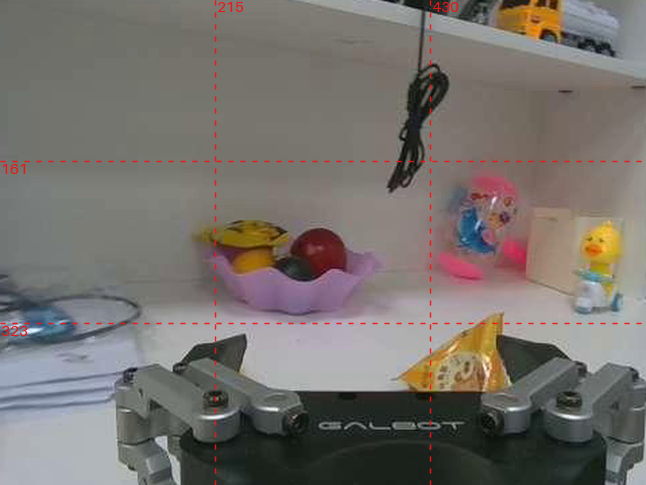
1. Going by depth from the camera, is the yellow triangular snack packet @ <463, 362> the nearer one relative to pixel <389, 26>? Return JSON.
{"estimate": true}
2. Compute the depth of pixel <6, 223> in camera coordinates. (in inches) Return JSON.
{"estimate_in": 25}
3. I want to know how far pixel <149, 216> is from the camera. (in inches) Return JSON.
{"estimate_in": 27}
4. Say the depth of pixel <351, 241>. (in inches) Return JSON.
{"estimate_in": 33}
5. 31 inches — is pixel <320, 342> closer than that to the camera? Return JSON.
{"estimate": true}
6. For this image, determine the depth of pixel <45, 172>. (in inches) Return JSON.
{"estimate_in": 25}
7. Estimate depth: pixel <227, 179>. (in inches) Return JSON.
{"estimate_in": 29}
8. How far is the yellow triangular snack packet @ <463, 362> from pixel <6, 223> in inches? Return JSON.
{"estimate_in": 21}
